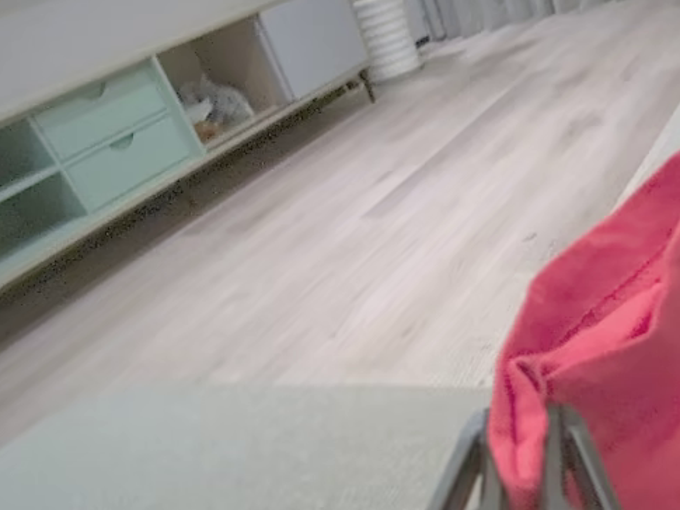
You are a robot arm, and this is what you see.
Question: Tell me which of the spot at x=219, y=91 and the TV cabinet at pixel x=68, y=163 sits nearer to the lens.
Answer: the TV cabinet at pixel x=68, y=163

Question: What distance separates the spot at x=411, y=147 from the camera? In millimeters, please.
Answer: 2301 millimeters

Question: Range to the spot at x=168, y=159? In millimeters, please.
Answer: 2377 millimeters

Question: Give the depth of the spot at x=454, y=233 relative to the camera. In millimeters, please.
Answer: 1565 millimeters

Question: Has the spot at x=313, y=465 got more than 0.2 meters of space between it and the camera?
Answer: yes

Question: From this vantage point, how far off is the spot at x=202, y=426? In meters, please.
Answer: 0.475 meters

